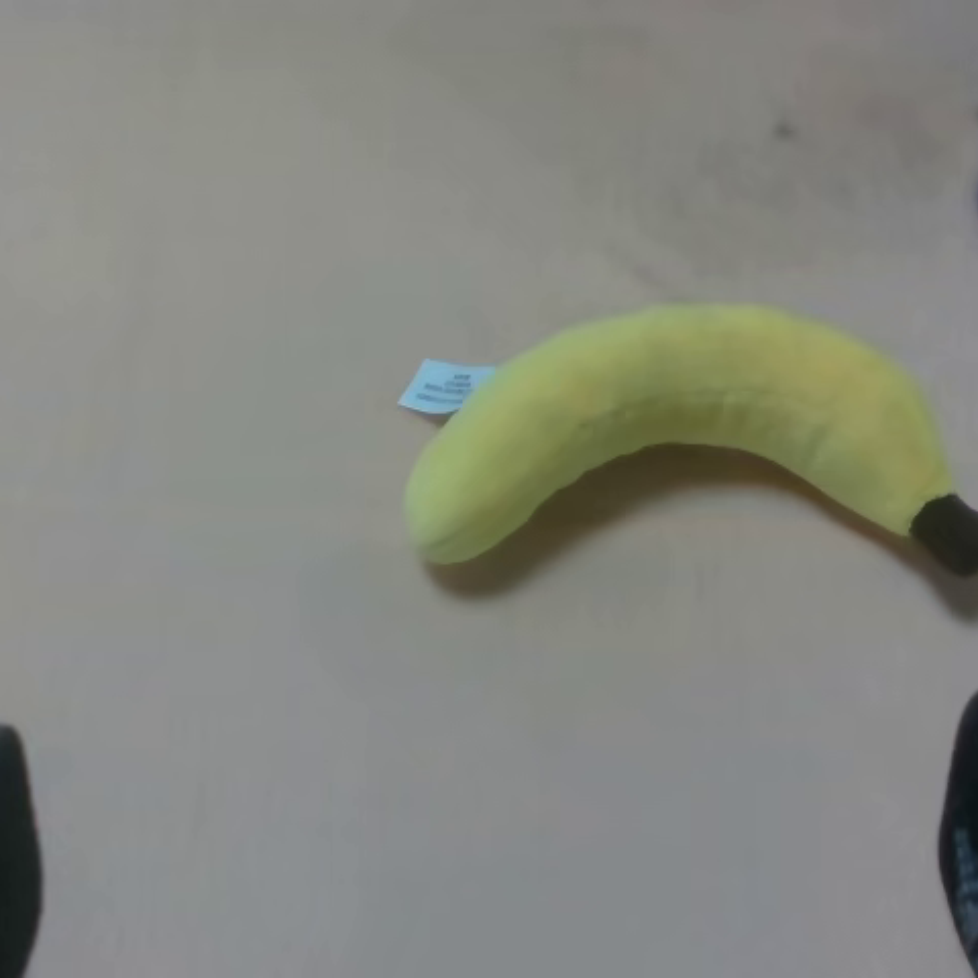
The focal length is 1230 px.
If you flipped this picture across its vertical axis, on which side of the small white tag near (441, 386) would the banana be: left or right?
left
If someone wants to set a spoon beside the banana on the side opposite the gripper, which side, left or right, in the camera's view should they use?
right
